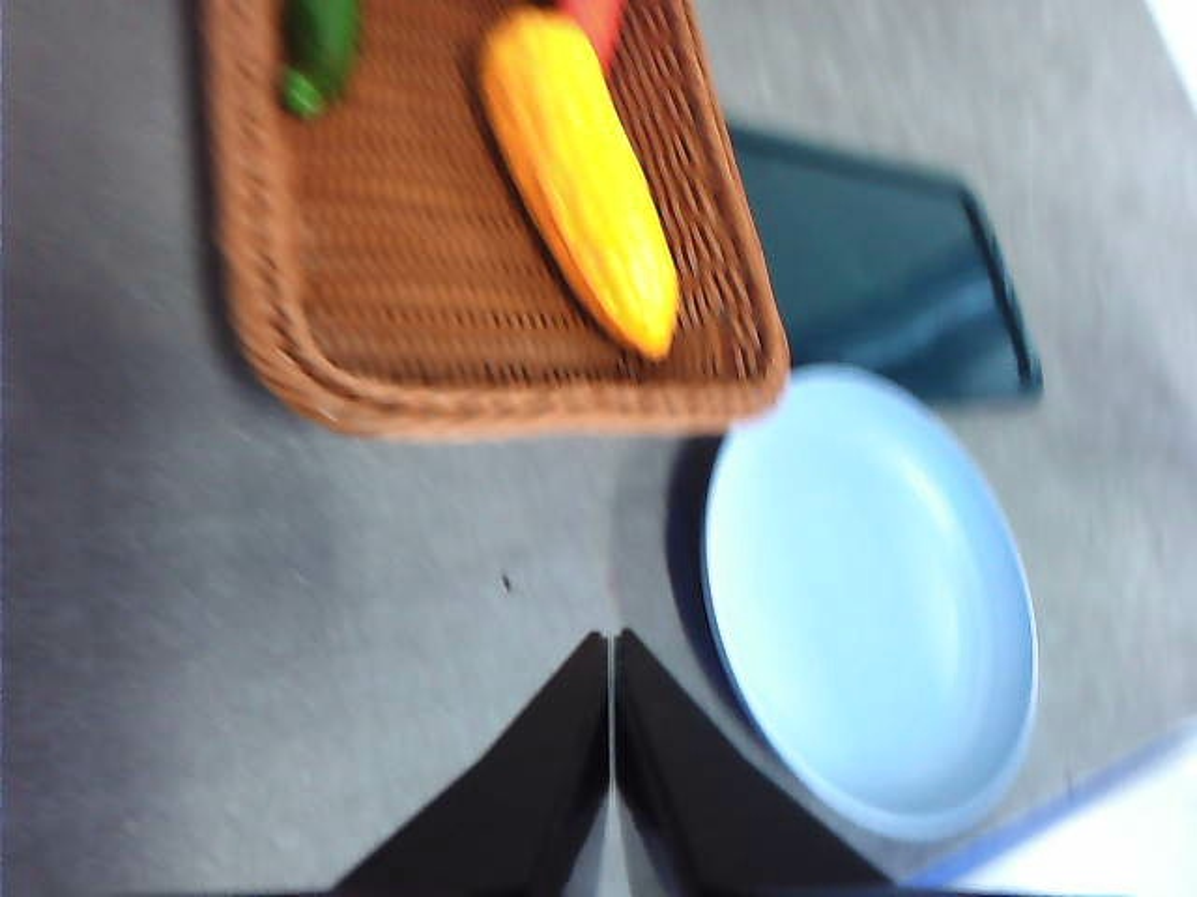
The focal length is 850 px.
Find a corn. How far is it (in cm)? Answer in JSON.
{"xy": [582, 178], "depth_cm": 32.0}
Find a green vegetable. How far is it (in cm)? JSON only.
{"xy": [320, 45], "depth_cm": 28.9}
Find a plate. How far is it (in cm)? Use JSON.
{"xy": [870, 598], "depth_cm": 39.9}
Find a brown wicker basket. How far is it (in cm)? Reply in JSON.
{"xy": [376, 357], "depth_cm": 29.5}
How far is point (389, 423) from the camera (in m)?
0.233
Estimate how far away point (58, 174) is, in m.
0.270
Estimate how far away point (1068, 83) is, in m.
0.751
